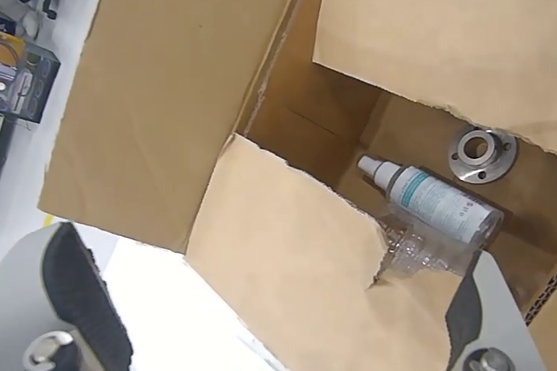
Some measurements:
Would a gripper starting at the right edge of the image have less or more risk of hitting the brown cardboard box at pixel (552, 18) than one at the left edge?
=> More
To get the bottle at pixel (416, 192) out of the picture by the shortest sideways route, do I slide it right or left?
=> Right
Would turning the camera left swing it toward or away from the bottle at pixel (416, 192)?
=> Away from
